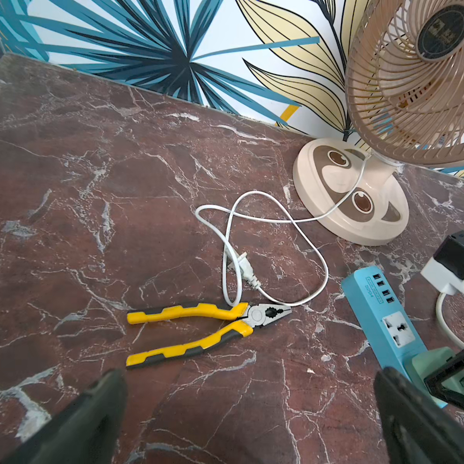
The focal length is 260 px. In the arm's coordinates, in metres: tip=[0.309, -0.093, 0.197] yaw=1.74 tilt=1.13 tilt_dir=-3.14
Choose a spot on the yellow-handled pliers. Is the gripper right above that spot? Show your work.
Yellow-handled pliers: at (254, 316)
Going straight down, the gripper lands at: (184, 411)
Error right in the picture: about 0.062 m
Error up in the picture: about 0.083 m
Picture right, in the arm's axes = (cos(yaw), sin(yaw)) = (cos(1.74), sin(1.74)) = (-0.168, 0.986)
Picture up, in the arm's axes = (-sin(yaw), cos(yaw)) = (-0.986, -0.168)
Move = error right * picture right + error up * picture up = 0.062 * (-0.168, 0.986) + 0.083 * (-0.986, -0.168) = (-0.092, 0.047) m
New position = tip + move = (0.309, -0.093) + (-0.092, 0.047) = (0.217, -0.046) m
Length of the move = sqrt((-0.092)^2 + 0.047^2) = 0.103 m
Lined up (within 0.02 m)? 0.103 >= 0.02, so no
